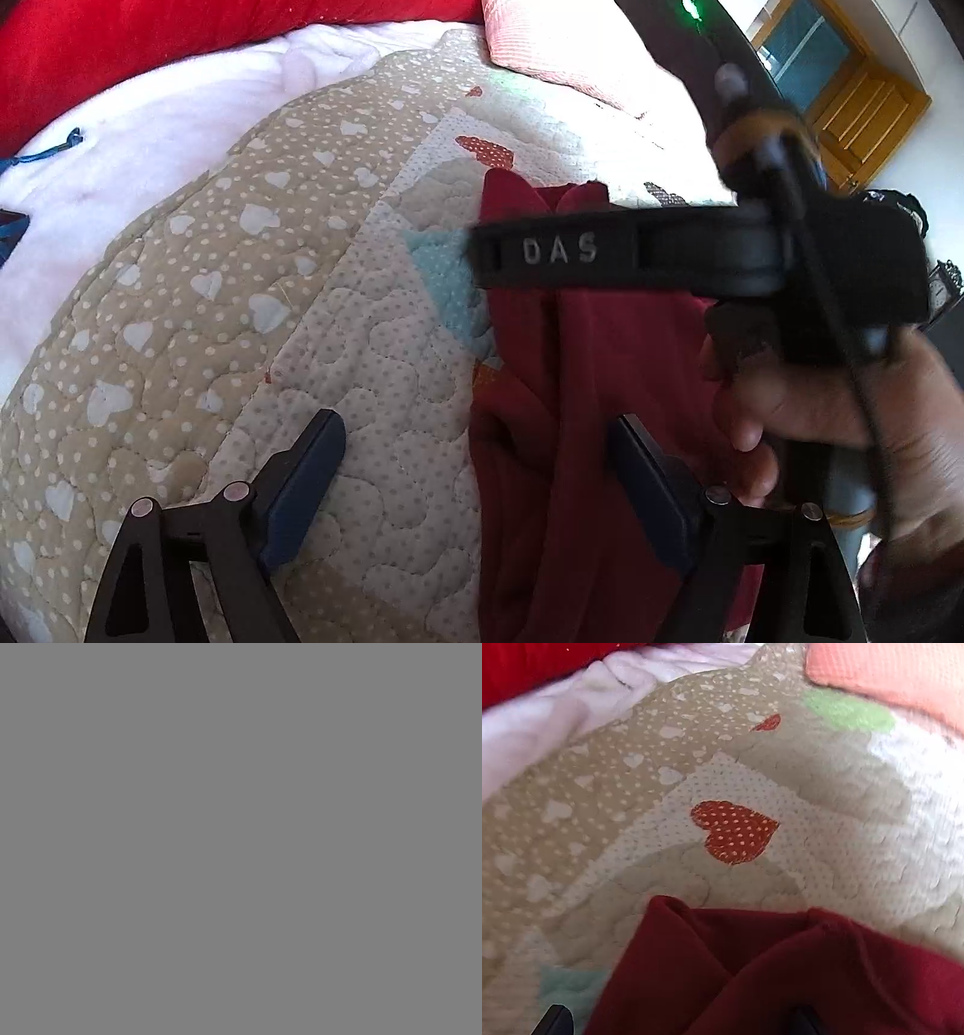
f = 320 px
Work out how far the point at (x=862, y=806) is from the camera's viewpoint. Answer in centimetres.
The depth of the point at (x=862, y=806) is 21.4 cm.
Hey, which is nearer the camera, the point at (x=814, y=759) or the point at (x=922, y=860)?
The nearer to the camera, of the point at (x=814, y=759) and the point at (x=922, y=860), is the point at (x=922, y=860).
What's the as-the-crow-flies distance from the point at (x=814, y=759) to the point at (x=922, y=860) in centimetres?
Straight-line distance, the point at (x=814, y=759) to the point at (x=922, y=860): 10.6 cm.
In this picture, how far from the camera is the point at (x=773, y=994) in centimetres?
From the viewpoint of this photo, the point at (x=773, y=994) is 10.6 cm away.
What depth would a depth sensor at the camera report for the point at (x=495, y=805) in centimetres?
Seen from the camera, the point at (x=495, y=805) lies at a depth of 17.8 cm.
